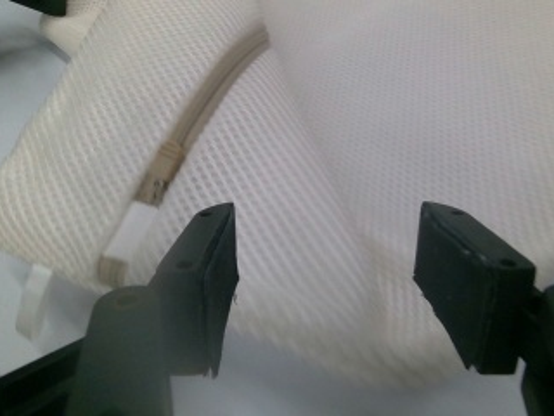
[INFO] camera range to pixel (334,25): 28.0 cm
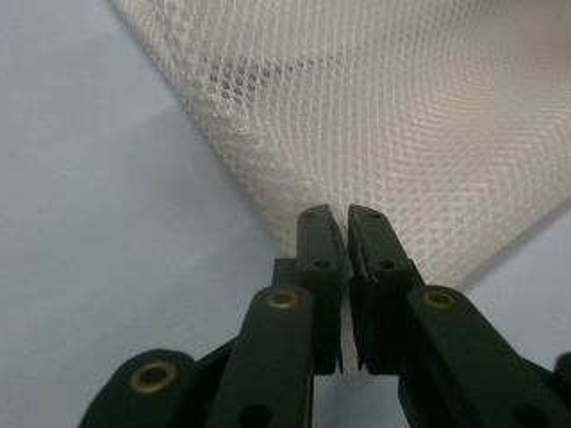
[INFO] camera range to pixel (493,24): 21.1 cm
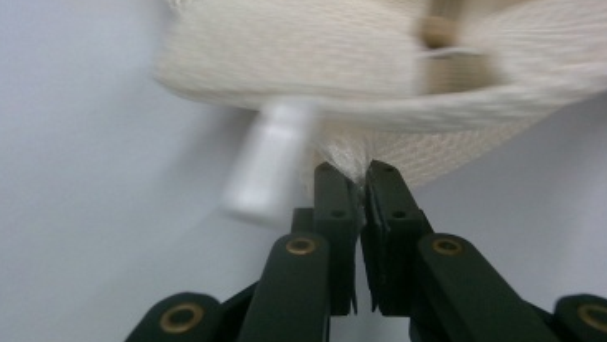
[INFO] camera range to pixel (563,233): 13.7 cm
